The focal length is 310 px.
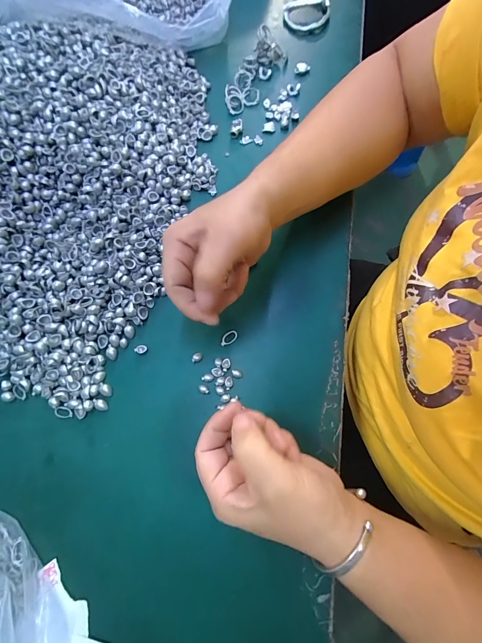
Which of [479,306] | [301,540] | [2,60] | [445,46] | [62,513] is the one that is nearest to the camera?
[301,540]

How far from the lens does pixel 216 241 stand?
20.3 cm

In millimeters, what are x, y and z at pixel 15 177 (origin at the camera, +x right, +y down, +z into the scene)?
(-232, -146, 328)

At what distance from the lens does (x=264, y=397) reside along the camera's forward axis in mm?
271

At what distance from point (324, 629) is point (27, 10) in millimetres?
645

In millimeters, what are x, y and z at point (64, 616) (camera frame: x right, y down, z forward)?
(-133, 224, 220)

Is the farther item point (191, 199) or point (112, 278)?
point (191, 199)

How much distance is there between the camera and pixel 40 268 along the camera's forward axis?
12.13 inches

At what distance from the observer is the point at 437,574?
0.175 metres

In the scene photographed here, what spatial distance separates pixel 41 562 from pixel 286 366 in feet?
0.835

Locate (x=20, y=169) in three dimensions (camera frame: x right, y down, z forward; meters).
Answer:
(-0.228, -0.155, 0.332)

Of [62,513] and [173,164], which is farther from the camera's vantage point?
[173,164]

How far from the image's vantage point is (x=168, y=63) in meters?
0.384

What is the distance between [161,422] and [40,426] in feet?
0.362

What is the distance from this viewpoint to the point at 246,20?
0.432m

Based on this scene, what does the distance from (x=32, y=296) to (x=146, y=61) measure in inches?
11.73

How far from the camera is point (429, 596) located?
169 millimetres

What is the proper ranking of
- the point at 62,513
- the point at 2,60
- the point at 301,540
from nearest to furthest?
the point at 301,540, the point at 62,513, the point at 2,60

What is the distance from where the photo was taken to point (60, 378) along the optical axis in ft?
0.909

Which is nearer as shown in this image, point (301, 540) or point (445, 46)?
point (301, 540)

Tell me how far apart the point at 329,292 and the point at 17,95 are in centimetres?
37.6

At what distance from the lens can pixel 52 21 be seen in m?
0.354

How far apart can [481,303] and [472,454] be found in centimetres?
9.3
